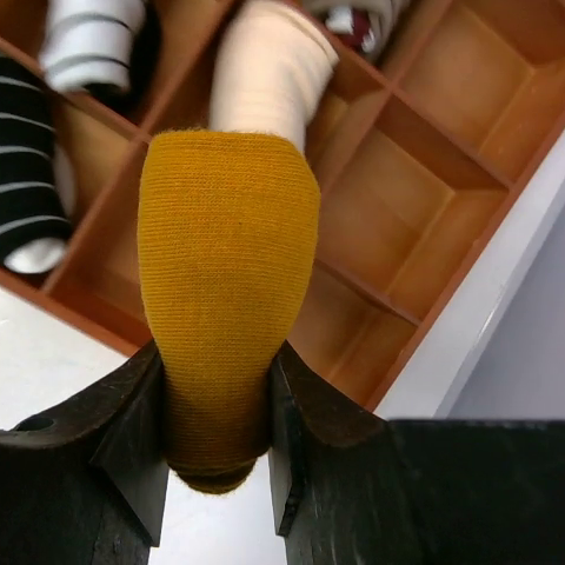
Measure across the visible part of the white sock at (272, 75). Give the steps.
True size ≈ 5.1 cm
Edges: (218, 55), (321, 94)
Apparent size = sqrt((321 - 218)^2 + (94 - 55)^2) = 110 px
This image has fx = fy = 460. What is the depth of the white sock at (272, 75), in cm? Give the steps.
Distance = focal length * true size / apparent size = 460 * 5.1 / 110 = 21.3 cm
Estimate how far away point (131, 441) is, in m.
0.040
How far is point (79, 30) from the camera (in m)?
0.184
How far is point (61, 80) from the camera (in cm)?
18.4
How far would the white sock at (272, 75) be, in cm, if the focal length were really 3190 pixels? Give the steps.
Distance = focal length * true size / apparent size = 3190 * 5.1 / 110 = 147.9 cm
